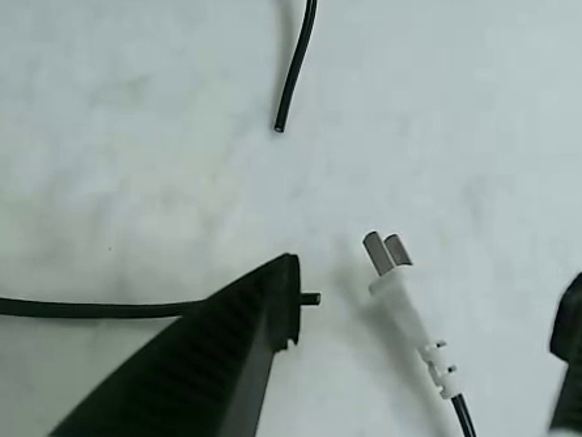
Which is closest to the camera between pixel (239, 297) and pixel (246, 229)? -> pixel (239, 297)
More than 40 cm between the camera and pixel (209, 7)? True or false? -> False
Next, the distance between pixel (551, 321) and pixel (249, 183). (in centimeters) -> Roughly 11.2 cm.
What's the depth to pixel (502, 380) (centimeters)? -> It's 18.9 cm away.
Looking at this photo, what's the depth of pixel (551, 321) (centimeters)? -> That's 19.7 cm.
